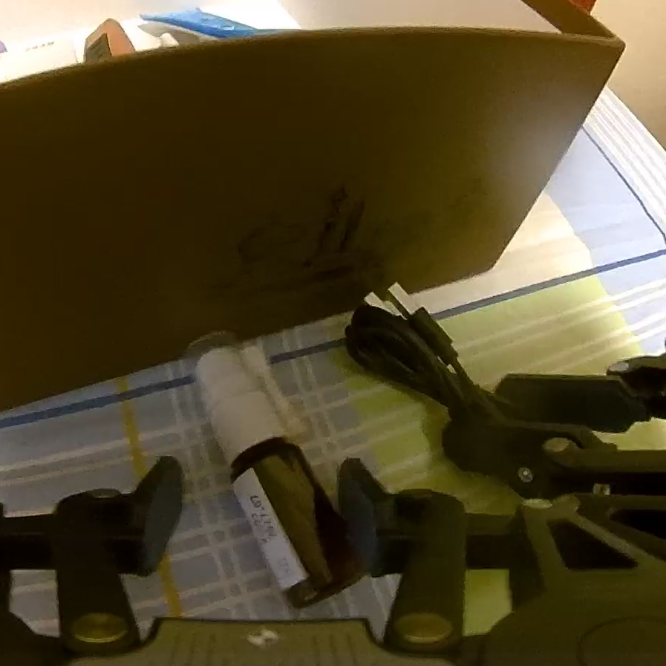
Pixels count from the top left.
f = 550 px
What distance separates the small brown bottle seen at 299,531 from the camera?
Looks like 5.2in.
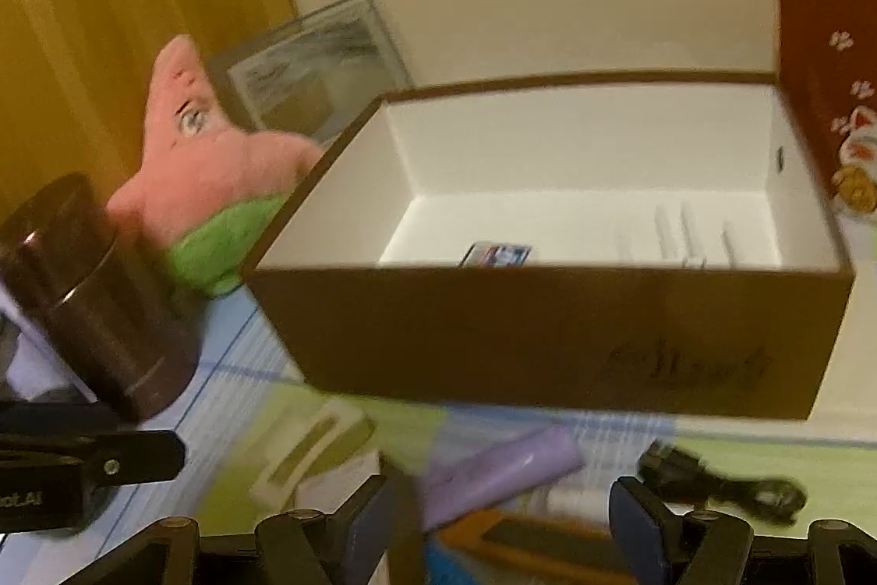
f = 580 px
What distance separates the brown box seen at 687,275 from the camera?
Looks like 10.1in.
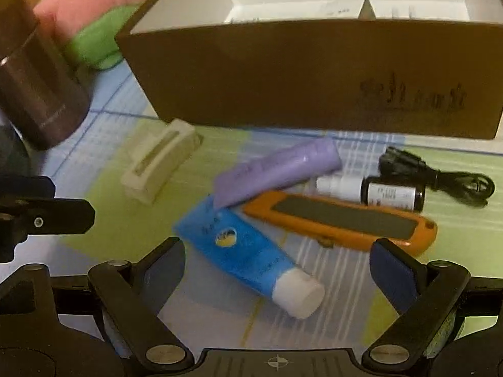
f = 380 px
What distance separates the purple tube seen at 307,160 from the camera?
Looks like 12.1in.
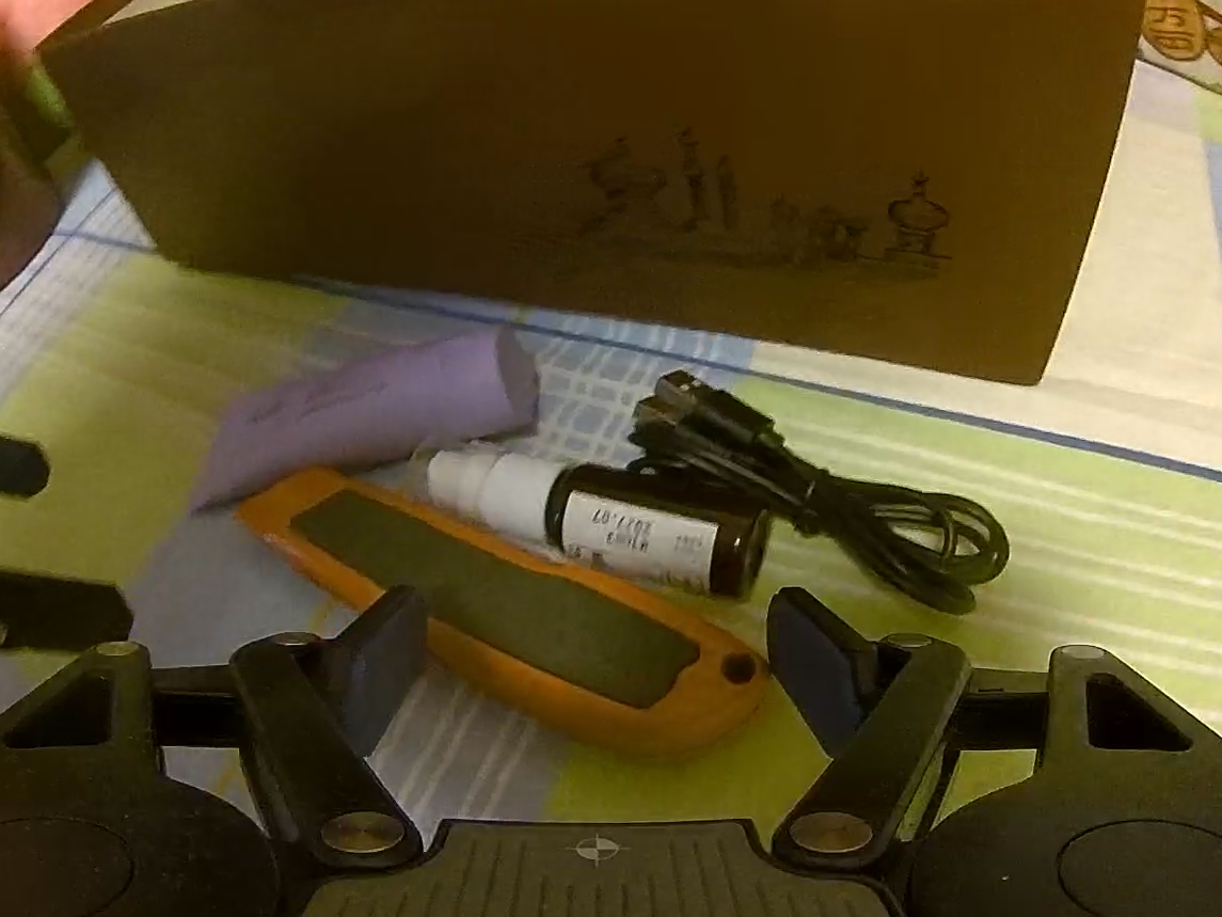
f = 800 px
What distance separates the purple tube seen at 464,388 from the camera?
Looks like 8.2in.
